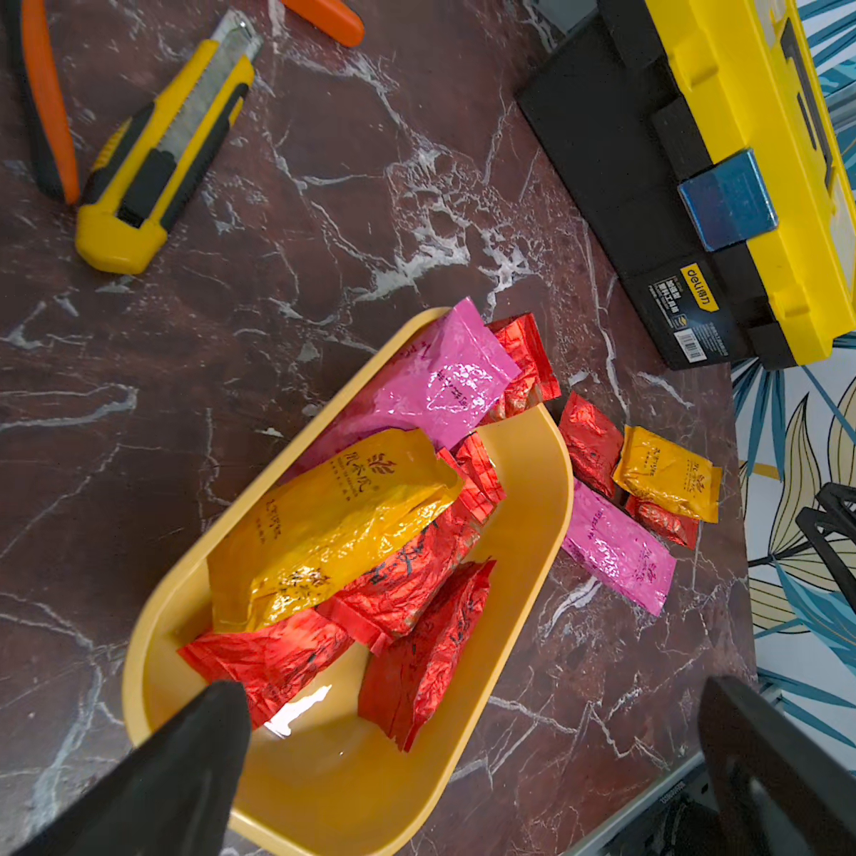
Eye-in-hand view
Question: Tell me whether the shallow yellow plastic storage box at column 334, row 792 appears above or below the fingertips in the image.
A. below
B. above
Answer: A. below

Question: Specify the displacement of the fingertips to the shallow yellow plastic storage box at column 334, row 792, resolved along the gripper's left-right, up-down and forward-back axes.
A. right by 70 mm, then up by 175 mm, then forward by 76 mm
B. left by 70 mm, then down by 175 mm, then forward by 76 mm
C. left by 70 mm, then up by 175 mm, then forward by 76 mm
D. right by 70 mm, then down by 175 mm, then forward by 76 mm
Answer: B. left by 70 mm, then down by 175 mm, then forward by 76 mm

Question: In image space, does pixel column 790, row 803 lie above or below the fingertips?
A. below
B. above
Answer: A. below

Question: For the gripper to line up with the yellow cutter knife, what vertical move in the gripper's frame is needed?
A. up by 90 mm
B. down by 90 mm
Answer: A. up by 90 mm

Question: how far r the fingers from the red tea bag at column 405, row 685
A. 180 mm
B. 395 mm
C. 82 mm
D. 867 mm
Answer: A. 180 mm

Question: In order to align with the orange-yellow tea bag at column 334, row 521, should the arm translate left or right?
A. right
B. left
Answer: B. left

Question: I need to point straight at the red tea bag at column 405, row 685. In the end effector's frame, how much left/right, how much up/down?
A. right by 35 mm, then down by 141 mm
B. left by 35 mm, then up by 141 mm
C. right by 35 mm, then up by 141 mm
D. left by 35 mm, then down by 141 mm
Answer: D. left by 35 mm, then down by 141 mm

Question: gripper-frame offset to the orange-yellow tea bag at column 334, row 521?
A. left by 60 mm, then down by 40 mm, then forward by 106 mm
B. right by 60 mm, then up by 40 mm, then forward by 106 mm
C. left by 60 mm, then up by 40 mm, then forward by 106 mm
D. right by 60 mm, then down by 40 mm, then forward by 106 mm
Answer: A. left by 60 mm, then down by 40 mm, then forward by 106 mm

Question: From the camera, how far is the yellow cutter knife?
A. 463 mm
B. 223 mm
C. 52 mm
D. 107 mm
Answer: B. 223 mm

